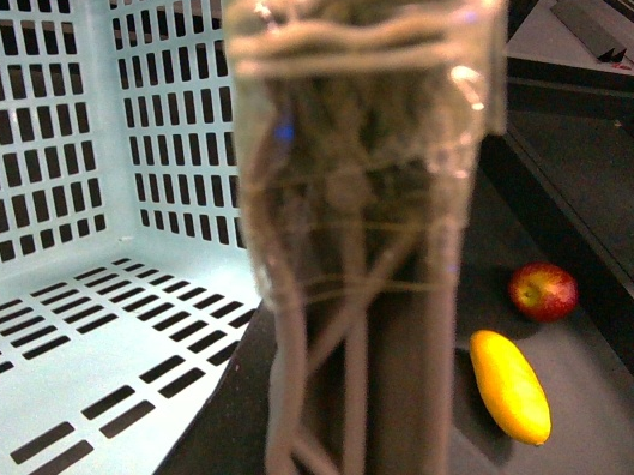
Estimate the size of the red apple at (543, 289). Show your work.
True size ~ 8.5 cm
Endpoints: (543, 263), (543, 322)
Size in the image = 322 - 263 = 59 px
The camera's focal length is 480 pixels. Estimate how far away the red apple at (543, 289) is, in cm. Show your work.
Distance from the camera = focal length * true size / size in the image = 480 * 8.5 / 59 = 69.2 cm
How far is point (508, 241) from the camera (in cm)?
76.9
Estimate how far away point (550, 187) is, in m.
0.814
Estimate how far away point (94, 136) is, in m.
0.343
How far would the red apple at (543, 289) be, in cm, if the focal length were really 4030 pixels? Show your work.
Distance from the camera = focal length * true size / size in the image = 4030 * 8.5 / 59 = 580.6 cm
